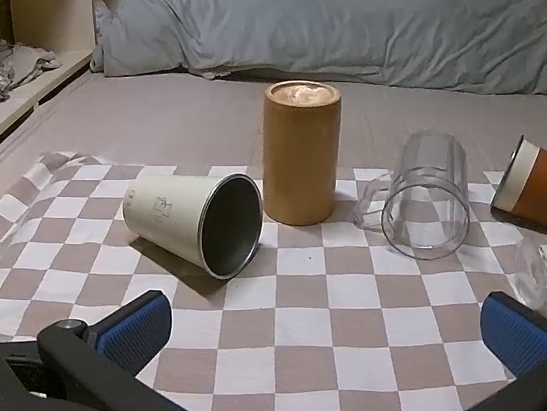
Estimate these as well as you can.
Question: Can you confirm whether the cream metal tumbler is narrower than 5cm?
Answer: no

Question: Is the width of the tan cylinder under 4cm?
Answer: no

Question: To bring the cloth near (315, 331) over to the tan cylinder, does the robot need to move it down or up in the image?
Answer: up

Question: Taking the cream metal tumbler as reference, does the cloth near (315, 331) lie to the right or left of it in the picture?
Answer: right

